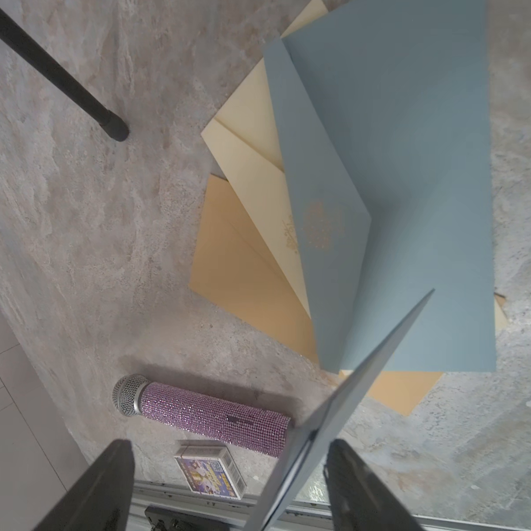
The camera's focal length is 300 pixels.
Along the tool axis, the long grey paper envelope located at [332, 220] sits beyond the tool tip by 0.151 m.
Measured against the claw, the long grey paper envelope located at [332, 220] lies right.
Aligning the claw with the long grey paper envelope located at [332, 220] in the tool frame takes 0.076 m to the right and 0.028 m up.
